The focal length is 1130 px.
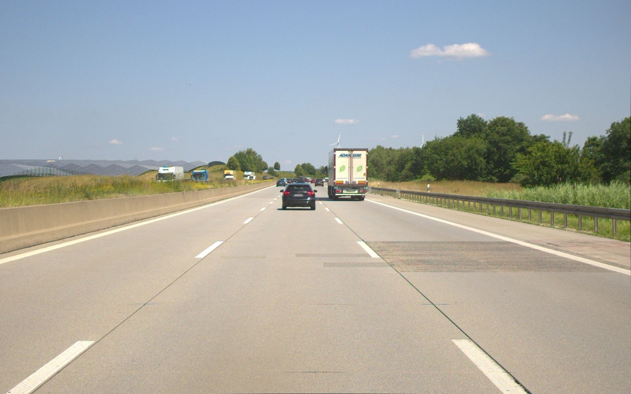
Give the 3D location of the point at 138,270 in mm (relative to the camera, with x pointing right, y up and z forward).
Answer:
(-2925, -1289, 18838)

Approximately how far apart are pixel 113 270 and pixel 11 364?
31.3 feet

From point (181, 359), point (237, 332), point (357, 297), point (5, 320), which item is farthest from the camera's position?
point (357, 297)

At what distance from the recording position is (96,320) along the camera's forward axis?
1216 cm

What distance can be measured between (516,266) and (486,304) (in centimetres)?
659

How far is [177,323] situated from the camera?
12.0 meters

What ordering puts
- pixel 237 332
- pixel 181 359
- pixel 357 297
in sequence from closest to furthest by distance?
pixel 181 359 → pixel 237 332 → pixel 357 297

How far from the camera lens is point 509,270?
19528 millimetres

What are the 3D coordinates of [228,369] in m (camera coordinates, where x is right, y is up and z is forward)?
(-0.68, -1.41, 9.06)

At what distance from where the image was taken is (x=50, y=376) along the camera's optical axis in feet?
28.6

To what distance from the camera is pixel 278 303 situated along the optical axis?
1386 cm

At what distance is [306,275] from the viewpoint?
59.5ft

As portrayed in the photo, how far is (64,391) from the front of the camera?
26.6 ft

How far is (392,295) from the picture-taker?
15.1m

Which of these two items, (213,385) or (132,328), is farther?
(132,328)

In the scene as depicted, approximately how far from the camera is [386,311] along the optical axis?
13170 mm

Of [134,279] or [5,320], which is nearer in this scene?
[5,320]

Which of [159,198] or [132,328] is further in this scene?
[159,198]

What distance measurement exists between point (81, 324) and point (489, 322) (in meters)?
4.36

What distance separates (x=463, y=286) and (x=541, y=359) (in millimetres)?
6653

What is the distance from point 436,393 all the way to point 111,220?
2790 centimetres

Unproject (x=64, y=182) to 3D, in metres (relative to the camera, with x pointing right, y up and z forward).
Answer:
(-7.19, 0.31, 32.56)

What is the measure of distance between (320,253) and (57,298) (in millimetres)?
9619
